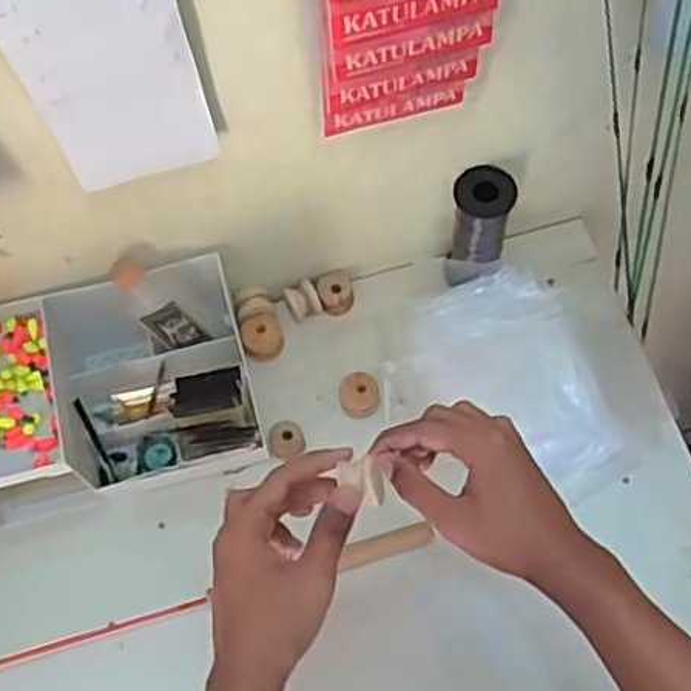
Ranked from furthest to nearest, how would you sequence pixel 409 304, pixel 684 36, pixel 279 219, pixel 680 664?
pixel 409 304 → pixel 279 219 → pixel 684 36 → pixel 680 664

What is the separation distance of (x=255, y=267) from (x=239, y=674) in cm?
39.5

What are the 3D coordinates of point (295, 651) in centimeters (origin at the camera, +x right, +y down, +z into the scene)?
(-2.7, 16.3, 44.5)

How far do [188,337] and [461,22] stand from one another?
12.67 inches

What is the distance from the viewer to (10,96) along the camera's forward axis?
52.2cm

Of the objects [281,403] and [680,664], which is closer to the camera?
[680,664]

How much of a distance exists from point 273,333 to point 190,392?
0.398 ft

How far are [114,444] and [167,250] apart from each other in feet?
0.532

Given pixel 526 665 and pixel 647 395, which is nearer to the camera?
pixel 526 665

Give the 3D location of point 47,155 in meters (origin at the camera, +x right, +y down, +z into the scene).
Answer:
(-0.189, -0.118, 0.566)

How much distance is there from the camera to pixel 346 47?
20.55 inches

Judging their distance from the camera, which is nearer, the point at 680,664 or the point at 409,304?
the point at 680,664

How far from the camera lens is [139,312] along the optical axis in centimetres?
68.2

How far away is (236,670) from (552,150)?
482 millimetres

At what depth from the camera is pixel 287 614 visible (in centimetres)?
45.0

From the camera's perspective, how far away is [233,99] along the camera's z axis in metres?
0.573

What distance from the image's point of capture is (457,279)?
2.565ft

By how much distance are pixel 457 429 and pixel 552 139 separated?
1.031 ft

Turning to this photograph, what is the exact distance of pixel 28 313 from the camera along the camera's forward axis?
677 millimetres

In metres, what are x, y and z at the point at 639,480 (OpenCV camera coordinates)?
(0.238, 0.110, 0.688)

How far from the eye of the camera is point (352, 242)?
76.5cm

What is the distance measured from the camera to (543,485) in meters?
0.502

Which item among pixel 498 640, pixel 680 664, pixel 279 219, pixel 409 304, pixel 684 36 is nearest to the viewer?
pixel 680 664
